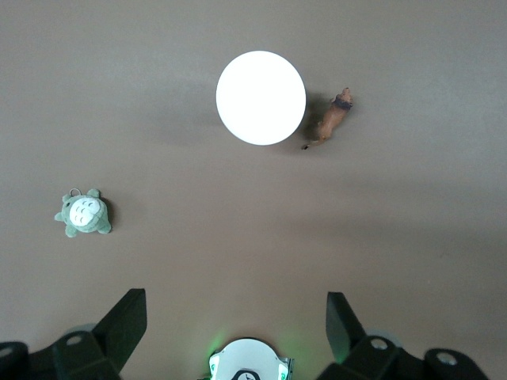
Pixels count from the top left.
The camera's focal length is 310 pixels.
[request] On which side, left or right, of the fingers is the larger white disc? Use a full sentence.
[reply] Relative to my fingers, the larger white disc is on my right.
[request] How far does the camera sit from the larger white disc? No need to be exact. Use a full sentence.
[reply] The larger white disc is at a depth of 15in.
